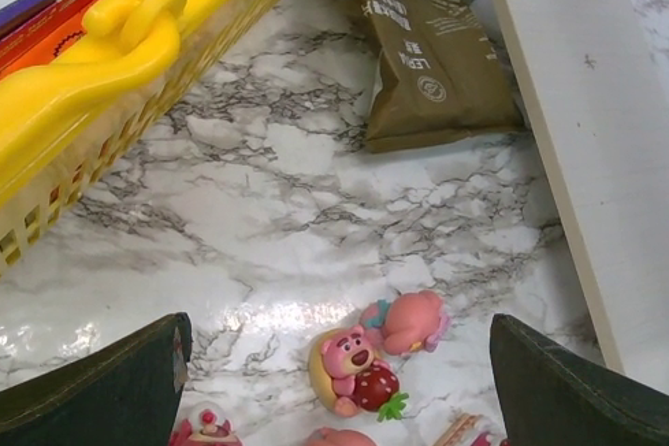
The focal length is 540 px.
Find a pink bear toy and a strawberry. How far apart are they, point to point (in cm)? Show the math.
Pink bear toy: at (409, 324), depth ≈ 36.8 cm
Strawberry: at (376, 383), depth ≈ 34.8 cm
Difference in the image plane ≈ 4.3 cm
Depth difference = 36.8 − 34.8 = 2.0 cm
Straight-line distance = √(difference in the image plane² + depth difference²) = √(4.3² + 2.0²) = 4.7 cm
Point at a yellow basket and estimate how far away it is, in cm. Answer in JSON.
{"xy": [15, 158], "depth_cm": 11.2}
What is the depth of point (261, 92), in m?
0.41
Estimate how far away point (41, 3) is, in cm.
18.9
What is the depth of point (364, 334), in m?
0.39
